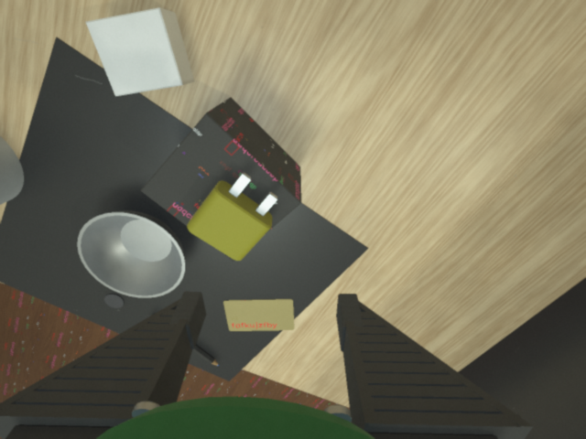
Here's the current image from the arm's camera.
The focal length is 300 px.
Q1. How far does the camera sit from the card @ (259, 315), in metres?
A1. approximately 0.382 metres

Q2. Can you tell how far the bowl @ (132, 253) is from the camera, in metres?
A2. approximately 0.334 metres

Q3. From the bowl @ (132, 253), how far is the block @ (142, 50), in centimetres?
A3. approximately 21.1 centimetres

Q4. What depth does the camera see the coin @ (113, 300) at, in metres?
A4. approximately 0.371 metres

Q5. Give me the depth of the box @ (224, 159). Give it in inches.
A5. approximately 8.0 inches

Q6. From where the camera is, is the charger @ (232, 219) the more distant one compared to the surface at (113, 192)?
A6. nope

